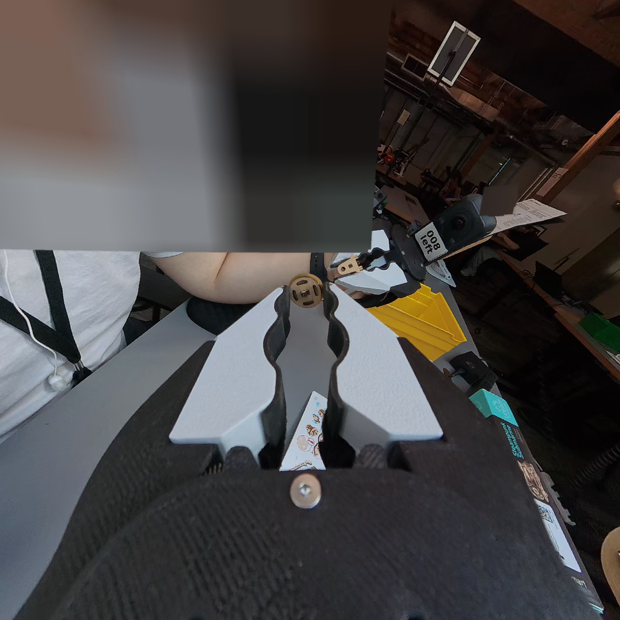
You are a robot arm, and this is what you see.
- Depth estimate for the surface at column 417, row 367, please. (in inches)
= 3.3
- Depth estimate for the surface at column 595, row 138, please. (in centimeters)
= 363.7
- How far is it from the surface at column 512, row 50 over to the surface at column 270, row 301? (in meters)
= 5.573
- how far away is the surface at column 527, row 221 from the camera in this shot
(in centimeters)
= 101.6
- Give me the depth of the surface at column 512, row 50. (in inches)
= 137.6
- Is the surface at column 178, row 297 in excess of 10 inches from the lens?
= Yes.
